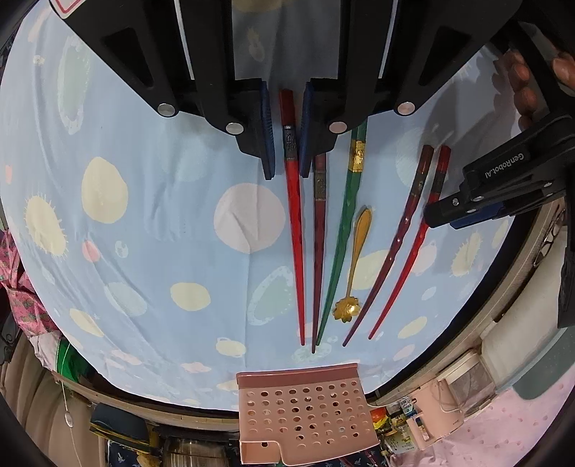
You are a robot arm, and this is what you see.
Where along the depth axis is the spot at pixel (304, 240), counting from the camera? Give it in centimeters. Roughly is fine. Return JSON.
{"answer_cm": 15}
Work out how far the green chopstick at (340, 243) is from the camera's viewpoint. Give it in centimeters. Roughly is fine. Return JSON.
{"answer_cm": 16}
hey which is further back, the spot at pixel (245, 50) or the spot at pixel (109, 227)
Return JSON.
{"answer": "spot at pixel (109, 227)"}
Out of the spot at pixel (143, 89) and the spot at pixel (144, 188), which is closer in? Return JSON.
{"answer": "spot at pixel (143, 89)"}
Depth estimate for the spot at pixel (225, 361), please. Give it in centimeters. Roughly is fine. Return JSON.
{"answer_cm": 23}
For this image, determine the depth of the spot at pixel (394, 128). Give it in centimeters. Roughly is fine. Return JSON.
{"answer_cm": 12}
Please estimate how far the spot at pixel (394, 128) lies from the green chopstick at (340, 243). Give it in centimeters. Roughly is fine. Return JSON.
{"answer_cm": 9}
